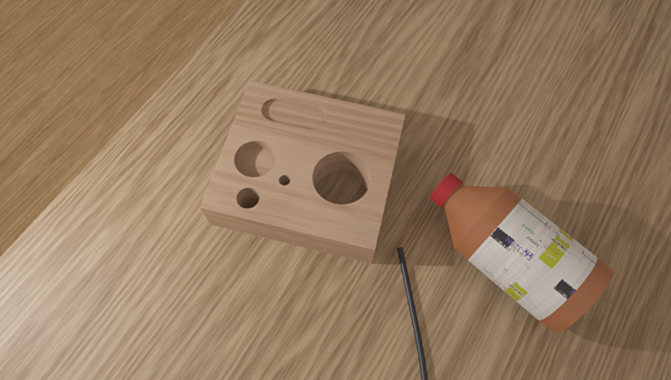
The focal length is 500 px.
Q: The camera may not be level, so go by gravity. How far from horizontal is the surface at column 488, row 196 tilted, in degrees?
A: 38 degrees
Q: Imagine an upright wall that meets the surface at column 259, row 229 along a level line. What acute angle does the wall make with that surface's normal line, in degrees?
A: 90 degrees
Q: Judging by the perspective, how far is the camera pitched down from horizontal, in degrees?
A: 66 degrees
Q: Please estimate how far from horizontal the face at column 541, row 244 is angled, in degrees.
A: 2 degrees
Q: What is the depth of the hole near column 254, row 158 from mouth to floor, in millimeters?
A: 13 mm
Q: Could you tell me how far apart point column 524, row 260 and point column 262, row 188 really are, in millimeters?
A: 222 mm
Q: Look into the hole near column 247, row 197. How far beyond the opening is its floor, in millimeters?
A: 37 mm
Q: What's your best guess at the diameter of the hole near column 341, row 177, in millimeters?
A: 52 mm
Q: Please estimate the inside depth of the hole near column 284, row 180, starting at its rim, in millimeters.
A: 17 mm
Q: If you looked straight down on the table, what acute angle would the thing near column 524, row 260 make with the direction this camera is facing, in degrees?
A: 48 degrees
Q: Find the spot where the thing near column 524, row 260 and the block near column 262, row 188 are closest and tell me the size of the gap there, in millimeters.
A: 37 mm
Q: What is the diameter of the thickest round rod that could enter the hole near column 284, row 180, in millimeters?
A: 10 mm
